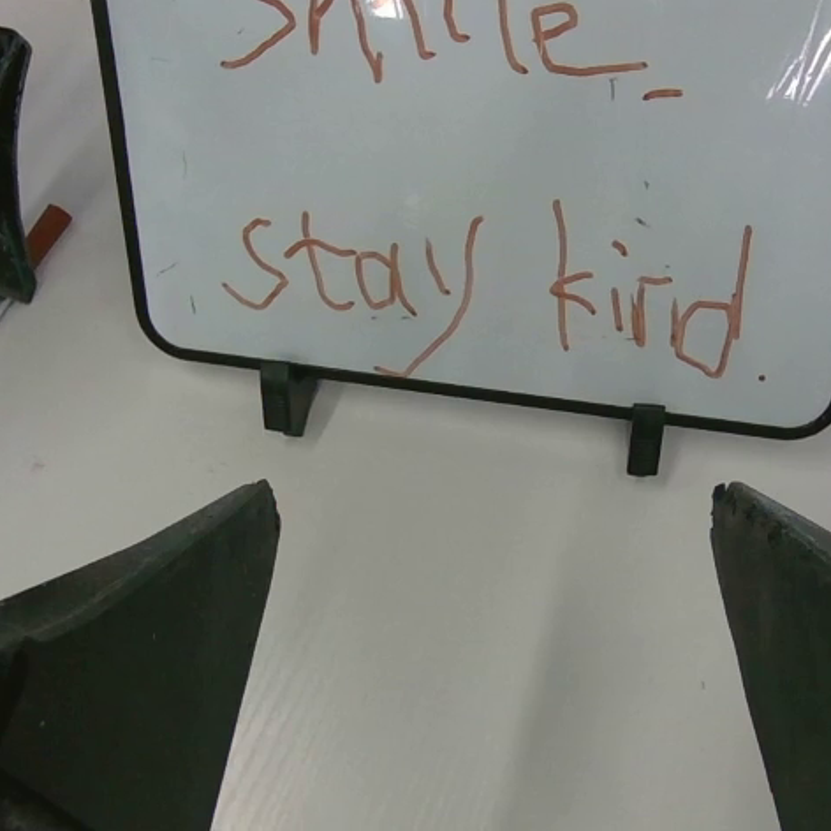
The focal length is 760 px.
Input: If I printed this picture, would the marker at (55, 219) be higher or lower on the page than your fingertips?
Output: higher
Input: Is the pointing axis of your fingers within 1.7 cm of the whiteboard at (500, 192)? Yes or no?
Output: no
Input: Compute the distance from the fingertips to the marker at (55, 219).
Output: ~34.8 cm
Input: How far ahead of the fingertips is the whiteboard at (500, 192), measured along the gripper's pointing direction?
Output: ~15.9 cm
